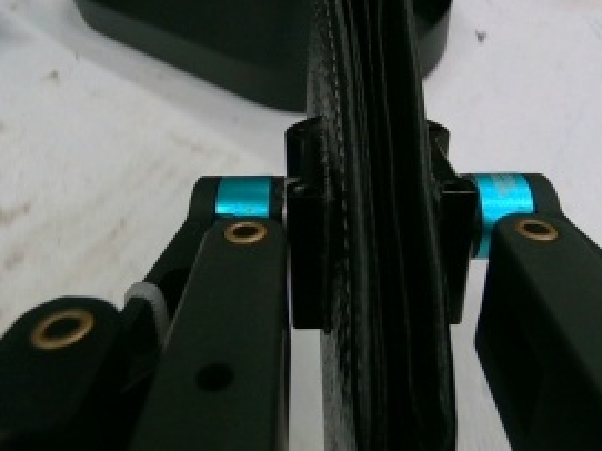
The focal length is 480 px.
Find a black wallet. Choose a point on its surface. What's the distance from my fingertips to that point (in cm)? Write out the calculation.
Where the fingertips would meet: pixel (361, 212), depth ≈ 11.2 cm
Black wallet: pixel (369, 118), depth ≈ 8.8 cm
Ahead = object depth − fingertip depth = 8.8 − 11.2 = -2.4 cm
Right of the fingertips ≈ 0.0 cm
Down from the fingertips ≈ -1.8 cm
Total distance = √(ahead² + right² + down²) = √((-2.4)² + 0.0² + (-1.8)²) = 3.0 cm
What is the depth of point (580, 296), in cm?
6.3
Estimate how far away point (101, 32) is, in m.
0.337
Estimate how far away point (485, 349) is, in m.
0.081
